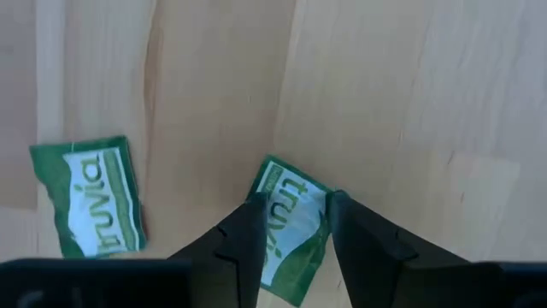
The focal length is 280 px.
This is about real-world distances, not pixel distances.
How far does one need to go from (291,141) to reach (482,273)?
6.8cm

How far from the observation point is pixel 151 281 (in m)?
0.036

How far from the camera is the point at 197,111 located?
9.6cm

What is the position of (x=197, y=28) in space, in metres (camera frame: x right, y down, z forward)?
(-0.026, -0.043, 0.092)

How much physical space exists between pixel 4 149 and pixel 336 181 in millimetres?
123

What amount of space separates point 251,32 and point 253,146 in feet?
0.125

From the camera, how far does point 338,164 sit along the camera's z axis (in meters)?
0.096

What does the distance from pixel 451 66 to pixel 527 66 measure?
0.077 feet

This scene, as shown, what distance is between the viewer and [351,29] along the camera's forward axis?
0.089m

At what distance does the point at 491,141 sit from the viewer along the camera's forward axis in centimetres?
9.2

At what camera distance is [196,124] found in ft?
0.318

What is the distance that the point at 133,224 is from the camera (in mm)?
105

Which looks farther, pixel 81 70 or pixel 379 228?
pixel 81 70

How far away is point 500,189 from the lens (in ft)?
0.310

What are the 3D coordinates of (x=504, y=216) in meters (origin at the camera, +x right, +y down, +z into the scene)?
(0.080, 0.021, 0.096)

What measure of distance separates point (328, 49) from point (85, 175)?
97 mm

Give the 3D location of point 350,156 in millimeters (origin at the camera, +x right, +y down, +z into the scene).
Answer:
(26, 0, 96)

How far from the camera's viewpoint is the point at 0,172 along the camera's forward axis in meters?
0.104

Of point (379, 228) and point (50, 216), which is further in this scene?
point (50, 216)

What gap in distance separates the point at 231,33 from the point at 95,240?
92mm

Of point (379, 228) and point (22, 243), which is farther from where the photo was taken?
point (22, 243)
